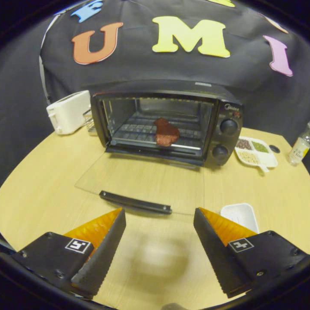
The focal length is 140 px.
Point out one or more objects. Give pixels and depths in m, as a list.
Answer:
- table (45,189): 0.282 m

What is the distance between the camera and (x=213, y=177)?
0.32m

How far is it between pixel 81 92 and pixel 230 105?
62.0 centimetres

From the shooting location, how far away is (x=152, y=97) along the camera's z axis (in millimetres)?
260

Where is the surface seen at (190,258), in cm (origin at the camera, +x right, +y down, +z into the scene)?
(5.6, 19.7, 15.9)

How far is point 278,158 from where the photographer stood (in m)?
0.37

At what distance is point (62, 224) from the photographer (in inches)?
8.16

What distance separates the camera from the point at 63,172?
1.123 feet

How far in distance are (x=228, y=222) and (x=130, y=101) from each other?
479 mm

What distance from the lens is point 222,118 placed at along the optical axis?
242mm

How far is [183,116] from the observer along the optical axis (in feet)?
1.61

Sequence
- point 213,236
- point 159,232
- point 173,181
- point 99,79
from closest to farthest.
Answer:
point 213,236, point 159,232, point 173,181, point 99,79

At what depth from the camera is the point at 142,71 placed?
544 millimetres

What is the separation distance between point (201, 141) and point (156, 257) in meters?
0.32

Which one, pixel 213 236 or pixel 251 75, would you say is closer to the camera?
pixel 213 236

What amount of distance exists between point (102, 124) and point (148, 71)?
0.43 meters

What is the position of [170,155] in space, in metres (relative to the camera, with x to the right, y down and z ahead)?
(0.039, 0.001, 0.353)

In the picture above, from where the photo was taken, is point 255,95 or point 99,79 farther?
point 99,79
